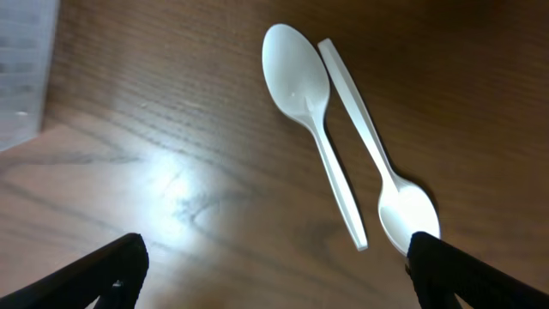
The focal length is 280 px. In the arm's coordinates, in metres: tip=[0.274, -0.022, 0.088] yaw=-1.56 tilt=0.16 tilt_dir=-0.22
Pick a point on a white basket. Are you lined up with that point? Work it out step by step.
White basket: pixel (27, 15)
Where the gripper would land: (267, 165)
Offset right in the image ≈ -0.142 m
Offset up in the image ≈ 0.094 m
Image right, in the arm's axes = (cos(yaw), sin(yaw)) = (cos(-1.56), sin(-1.56)) = (0.011, -1.000)
Image up, in the arm's axes = (-sin(yaw), cos(yaw)) = (1.000, 0.011)
Move = offset right × image right + offset up × image up = -0.142 × (0.011, -1.000) + 0.094 × (1.000, 0.011) = (0.092, 0.143) m
Target = tip + move = (0.274, -0.022) + (0.092, 0.143) = (0.366, 0.121) m
Length of the move = √(0.092² + 0.143²) = 0.170 m
Lined up (within 0.02 m)? 0.170 ≥ 0.02, so no
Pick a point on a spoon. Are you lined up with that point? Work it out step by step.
Spoon: pixel (294, 71)
Where the gripper would land: (267, 165)
Offset right in the image ≈ 0.018 m
Offset up in the image ≈ 0.062 m
Image right, in the arm's axes = (cos(yaw), sin(yaw)) = (cos(-1.56), sin(-1.56)) = (0.011, -1.000)
Image up, in the arm's axes = (-sin(yaw), cos(yaw)) = (1.000, 0.011)
Move = offset right × image right + offset up × image up = 0.018 × (0.011, -1.000) + 0.062 × (1.000, 0.011) = (0.062, -0.017) m
Target = tip + move = (0.274, -0.022) + (0.062, -0.017) = (0.336, -0.039) m
Length of the move = √(0.062² + (-0.017)²) = 0.064 m
Lined up (within 0.02 m)? 0.064 ≥ 0.02, so no
